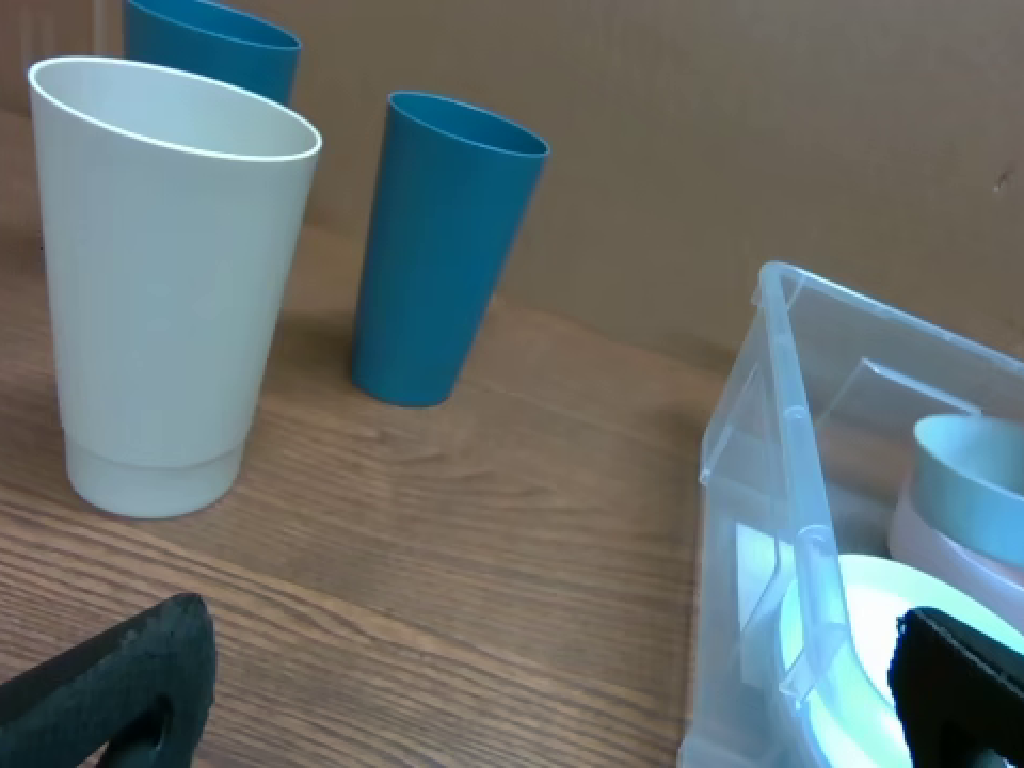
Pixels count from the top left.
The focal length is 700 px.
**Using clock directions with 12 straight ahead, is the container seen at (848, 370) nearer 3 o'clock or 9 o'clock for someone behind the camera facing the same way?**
3 o'clock

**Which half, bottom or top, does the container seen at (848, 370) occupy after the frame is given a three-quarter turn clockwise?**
top

